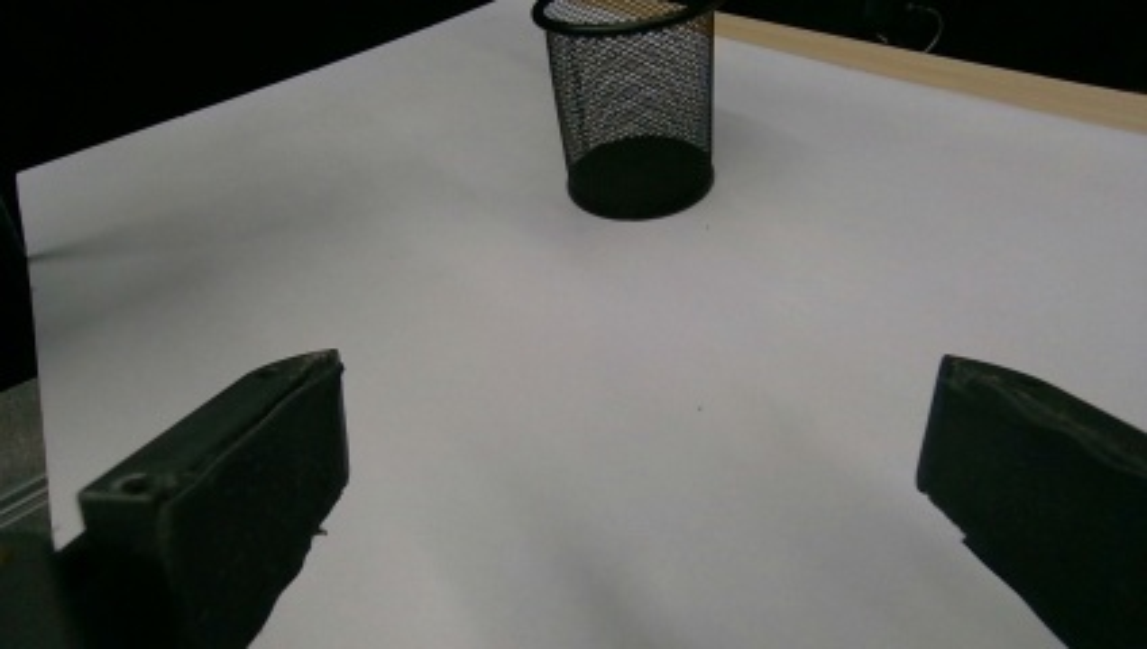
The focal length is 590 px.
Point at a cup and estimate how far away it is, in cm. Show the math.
Location: (628, 109)
Endpoints: (558, 109), (712, 109)
Apparent span = 712 - 558 = 154 px
Actual span: about 7.6 cm
Distance = focal length * actual span / apparent span = 590 * 7.6 / 154 = 29.1 cm
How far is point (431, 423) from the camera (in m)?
0.233
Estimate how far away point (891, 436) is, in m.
0.198
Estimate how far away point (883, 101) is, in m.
0.351
